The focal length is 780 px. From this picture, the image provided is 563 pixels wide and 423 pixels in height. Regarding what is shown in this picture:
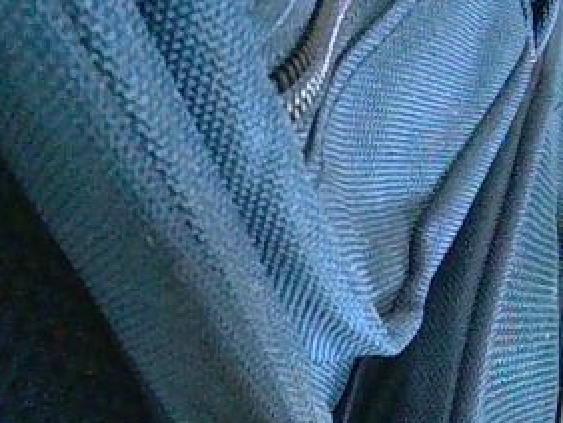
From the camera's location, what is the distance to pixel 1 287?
0.095m

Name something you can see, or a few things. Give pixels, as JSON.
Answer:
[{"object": "closed pocket zipper", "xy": [329, 5]}]

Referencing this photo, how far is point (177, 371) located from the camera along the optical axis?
8.4cm

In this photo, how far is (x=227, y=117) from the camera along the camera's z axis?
0.295ft

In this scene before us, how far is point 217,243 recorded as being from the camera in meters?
0.081

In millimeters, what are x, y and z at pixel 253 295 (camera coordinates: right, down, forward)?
(-3, 9, 84)

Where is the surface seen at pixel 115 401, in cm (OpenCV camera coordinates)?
(-2.2, 2.6, 10.3)

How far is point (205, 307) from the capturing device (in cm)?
8.0

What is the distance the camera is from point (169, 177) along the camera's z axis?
77 millimetres

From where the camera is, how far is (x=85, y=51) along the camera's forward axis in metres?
0.071

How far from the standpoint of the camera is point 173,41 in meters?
0.085
